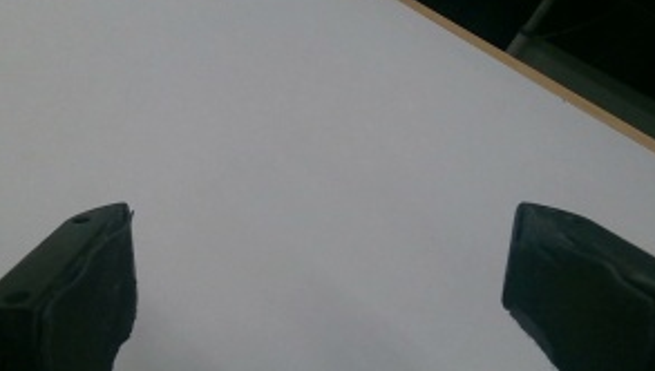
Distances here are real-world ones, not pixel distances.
Give me the direct distance from the point at (x=57, y=269) to the point at (x=242, y=159). Answer in a sentence.
The vector from the point at (x=57, y=269) to the point at (x=242, y=159) has a length of 144 mm.
How far does the point at (x=213, y=27) lie from the point of view of this shot? Tell me briefly.
The depth of the point at (x=213, y=27) is 284 mm.
need distance the point at (x=412, y=63) to the point at (x=159, y=258)
Answer in a sentence.
The point at (x=159, y=258) lies at a distance from the point at (x=412, y=63) of about 253 mm.
I need to know which is nearer the camera, the point at (x=325, y=150) or the point at (x=57, y=269). Answer in a sentence.
Looking at the point at (x=325, y=150) and the point at (x=57, y=269), the camera sits closer to the point at (x=57, y=269).
The point at (x=159, y=258) or the point at (x=468, y=7): which one is nearer the camera? Answer in a sentence.
Of the point at (x=159, y=258) and the point at (x=468, y=7), the lower depth value goes to the point at (x=159, y=258).
Taking 400 mm as the threshold, is the point at (x=242, y=159) beyond it from the camera? Return a boolean.
false
500 mm — is the point at (x=412, y=63) closer than that to the camera? Return a boolean.
true
